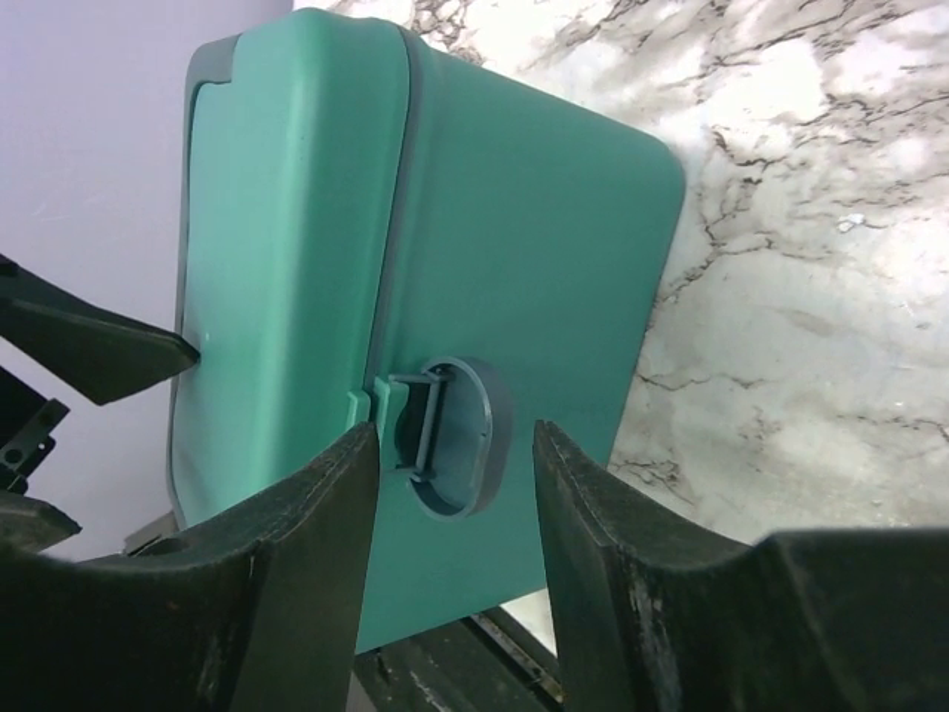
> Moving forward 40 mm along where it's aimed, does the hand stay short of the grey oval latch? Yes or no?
no
